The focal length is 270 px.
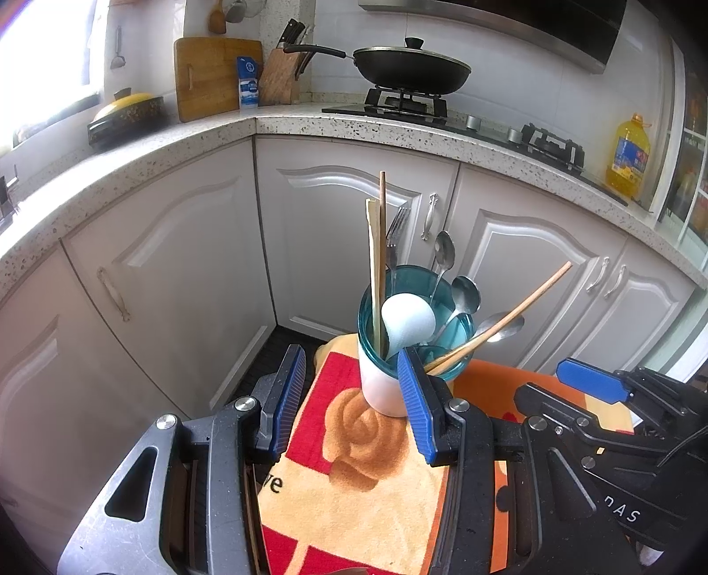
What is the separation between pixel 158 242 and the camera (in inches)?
14.83

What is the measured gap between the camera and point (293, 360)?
0.11 meters

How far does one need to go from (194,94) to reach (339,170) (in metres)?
0.53

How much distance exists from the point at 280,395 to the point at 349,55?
1.16 metres

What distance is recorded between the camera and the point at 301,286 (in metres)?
0.79

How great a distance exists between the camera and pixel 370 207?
0.24 meters

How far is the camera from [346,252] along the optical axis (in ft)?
2.16

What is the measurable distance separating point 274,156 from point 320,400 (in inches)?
20.04

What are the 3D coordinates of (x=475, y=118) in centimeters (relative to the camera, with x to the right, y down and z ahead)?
(26.3, -36.0, 44.9)

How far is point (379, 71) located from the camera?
51.0 cm

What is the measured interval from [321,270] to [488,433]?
67.8 cm

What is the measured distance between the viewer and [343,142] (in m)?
0.48

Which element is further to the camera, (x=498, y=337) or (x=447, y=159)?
(x=447, y=159)

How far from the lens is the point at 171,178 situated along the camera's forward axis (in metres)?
0.36

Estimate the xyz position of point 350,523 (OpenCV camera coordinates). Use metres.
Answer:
(0.000, 0.240, 0.203)

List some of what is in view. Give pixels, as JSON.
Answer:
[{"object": "oil bottle", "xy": [631, 155]}, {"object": "teal divided insert", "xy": [390, 365]}]

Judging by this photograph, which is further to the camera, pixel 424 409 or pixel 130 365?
pixel 130 365

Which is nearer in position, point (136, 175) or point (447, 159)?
point (136, 175)
